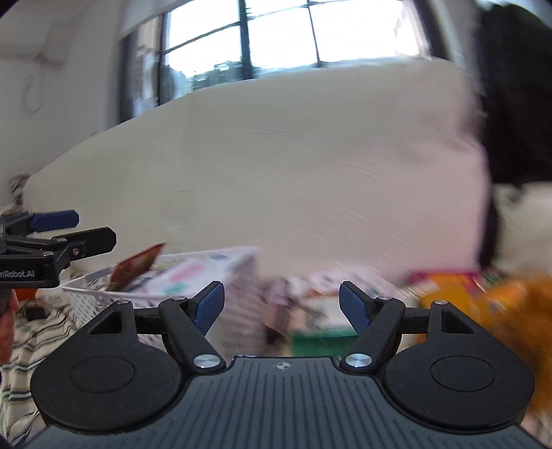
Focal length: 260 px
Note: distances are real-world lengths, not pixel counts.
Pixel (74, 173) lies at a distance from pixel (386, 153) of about 36.7 inches.
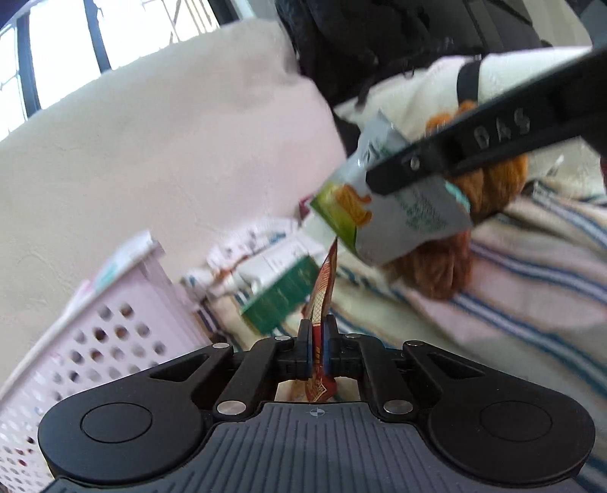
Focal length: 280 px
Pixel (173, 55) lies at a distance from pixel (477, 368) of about 23.3 inches.
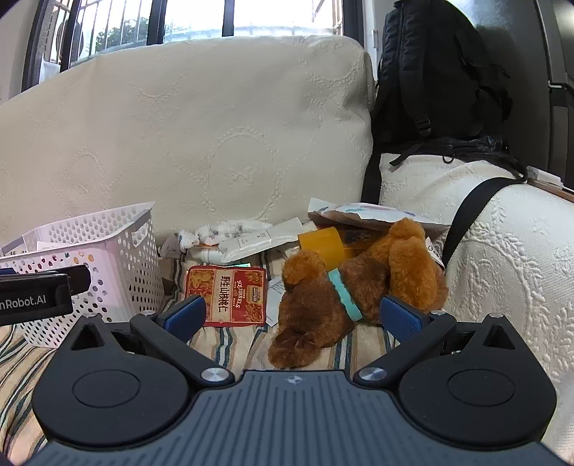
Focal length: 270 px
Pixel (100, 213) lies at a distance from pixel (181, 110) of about 10.2 inches.
